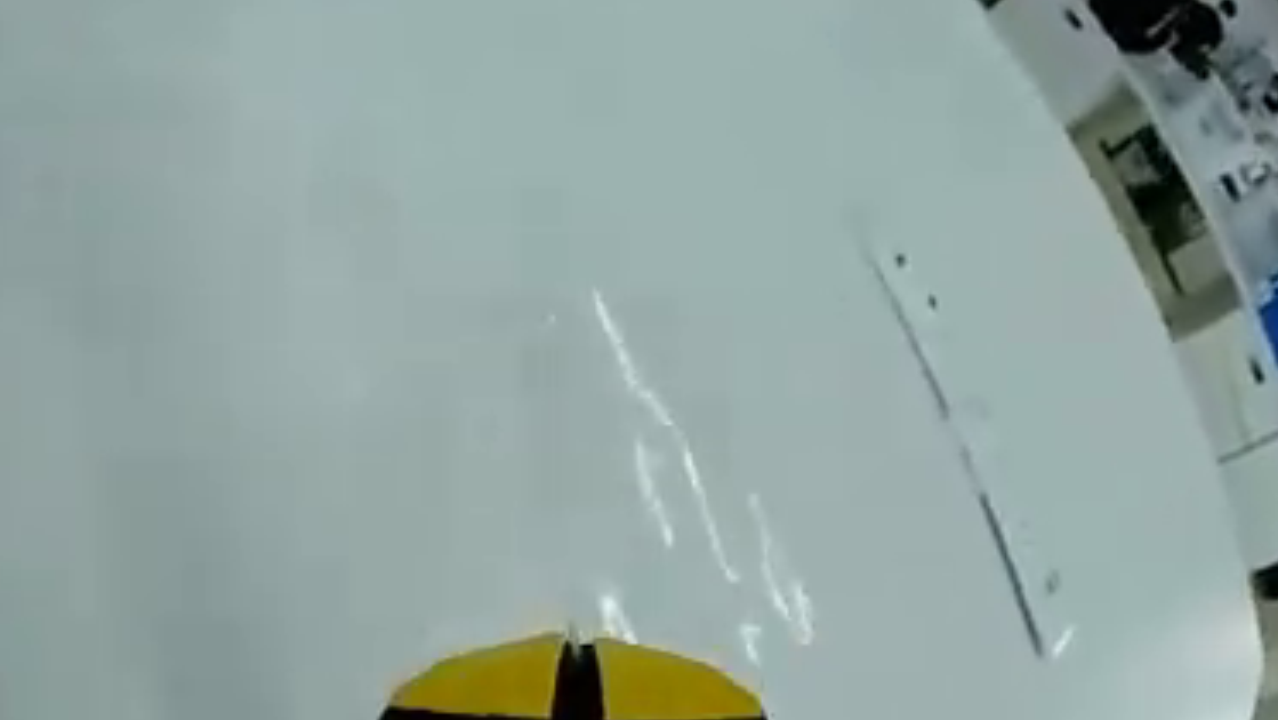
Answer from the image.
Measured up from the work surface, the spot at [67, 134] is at 0 mm.
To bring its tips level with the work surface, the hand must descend 106 mm.
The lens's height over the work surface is 226 mm.
